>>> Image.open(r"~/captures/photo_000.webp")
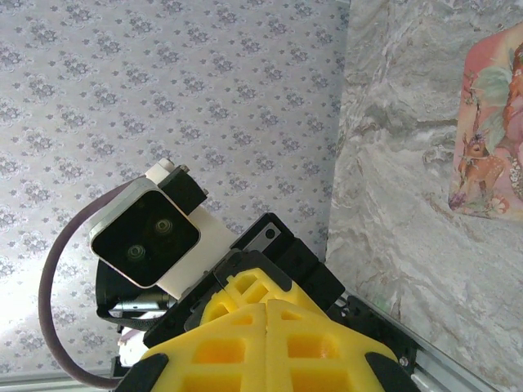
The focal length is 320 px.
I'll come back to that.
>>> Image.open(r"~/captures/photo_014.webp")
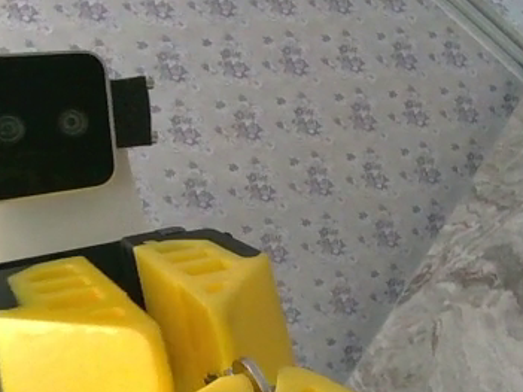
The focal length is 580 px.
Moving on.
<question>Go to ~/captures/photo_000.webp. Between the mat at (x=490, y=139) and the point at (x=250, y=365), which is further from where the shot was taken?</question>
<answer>the mat at (x=490, y=139)</answer>
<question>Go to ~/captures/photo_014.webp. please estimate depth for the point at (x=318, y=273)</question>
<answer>around 80.9 centimetres</answer>
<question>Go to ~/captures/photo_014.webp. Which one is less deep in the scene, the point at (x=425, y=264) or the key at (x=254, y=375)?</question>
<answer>the key at (x=254, y=375)</answer>
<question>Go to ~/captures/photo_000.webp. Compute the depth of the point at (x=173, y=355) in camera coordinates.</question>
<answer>around 6.3 centimetres</answer>
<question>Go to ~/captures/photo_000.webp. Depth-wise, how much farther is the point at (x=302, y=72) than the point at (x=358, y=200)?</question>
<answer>around 13.9 centimetres</answer>
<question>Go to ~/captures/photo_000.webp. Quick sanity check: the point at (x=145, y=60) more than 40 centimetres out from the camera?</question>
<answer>yes</answer>
